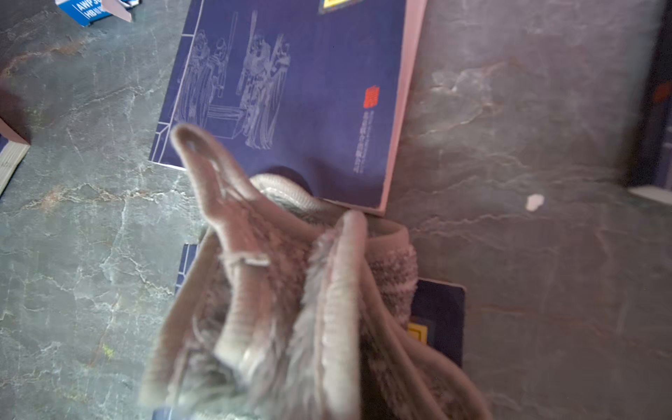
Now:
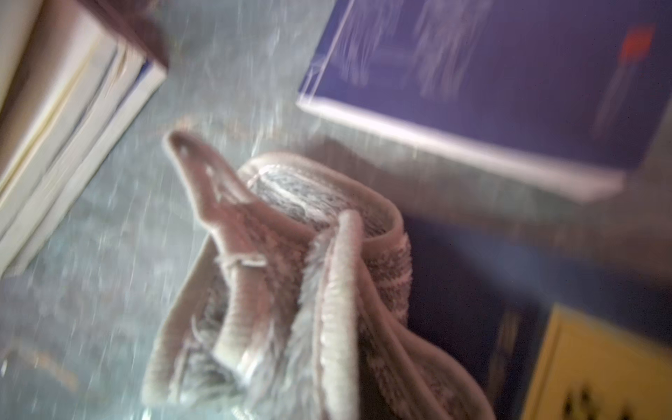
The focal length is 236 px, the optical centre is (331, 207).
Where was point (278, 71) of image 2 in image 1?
[137, 129]
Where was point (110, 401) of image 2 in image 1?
out of view
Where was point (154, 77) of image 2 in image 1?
[17, 148]
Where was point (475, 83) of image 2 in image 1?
[284, 132]
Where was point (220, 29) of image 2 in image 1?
[78, 92]
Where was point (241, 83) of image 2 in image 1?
[104, 146]
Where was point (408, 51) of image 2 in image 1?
[235, 105]
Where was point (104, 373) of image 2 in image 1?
out of view
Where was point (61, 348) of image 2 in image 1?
out of view
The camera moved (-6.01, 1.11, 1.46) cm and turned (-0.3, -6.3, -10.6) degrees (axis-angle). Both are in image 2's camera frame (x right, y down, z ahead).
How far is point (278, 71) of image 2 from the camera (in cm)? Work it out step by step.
Match in image 1: (137, 129)
Lens distortion: small, but non-square pixels can throw off triangulation
Depth ≈ 14.0 cm
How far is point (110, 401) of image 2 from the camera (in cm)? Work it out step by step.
Match in image 1: out of view, so can't triangulate
Depth ≈ 14.4 cm
